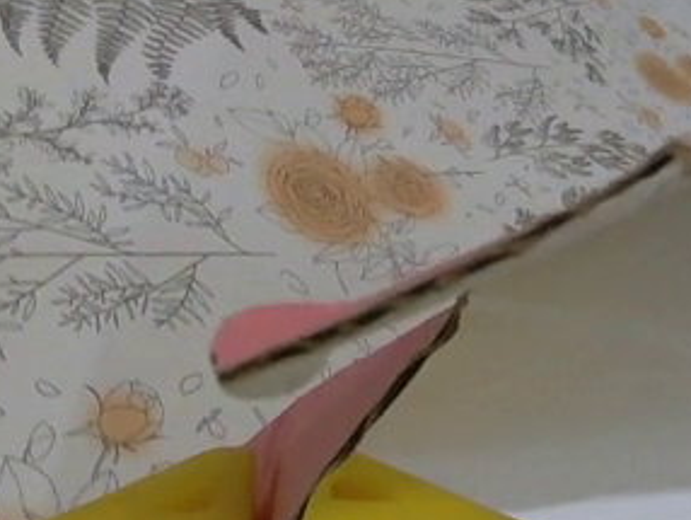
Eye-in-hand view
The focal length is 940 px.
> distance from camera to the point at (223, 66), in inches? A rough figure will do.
14 in
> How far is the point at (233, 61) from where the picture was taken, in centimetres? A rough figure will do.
35 cm
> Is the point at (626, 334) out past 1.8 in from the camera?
Yes
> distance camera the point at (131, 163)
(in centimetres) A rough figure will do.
30 cm
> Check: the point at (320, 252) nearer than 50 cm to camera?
Yes
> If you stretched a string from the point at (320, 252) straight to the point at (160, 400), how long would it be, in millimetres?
84 mm
